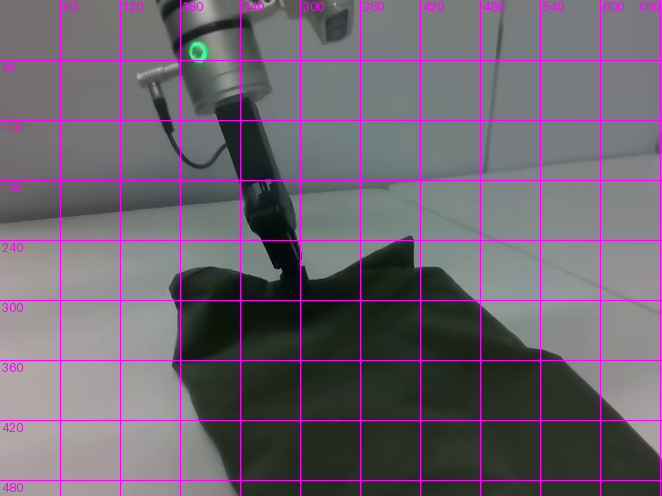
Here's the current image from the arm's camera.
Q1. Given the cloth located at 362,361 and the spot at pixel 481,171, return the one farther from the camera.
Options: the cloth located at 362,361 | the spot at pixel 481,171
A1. the spot at pixel 481,171

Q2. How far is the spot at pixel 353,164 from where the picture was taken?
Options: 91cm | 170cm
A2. 91cm

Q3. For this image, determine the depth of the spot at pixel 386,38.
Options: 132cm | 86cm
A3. 86cm

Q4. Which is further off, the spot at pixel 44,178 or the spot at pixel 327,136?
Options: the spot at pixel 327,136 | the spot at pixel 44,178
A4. the spot at pixel 327,136

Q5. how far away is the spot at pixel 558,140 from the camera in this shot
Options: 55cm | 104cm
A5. 104cm

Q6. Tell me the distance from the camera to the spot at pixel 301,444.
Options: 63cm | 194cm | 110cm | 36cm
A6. 36cm

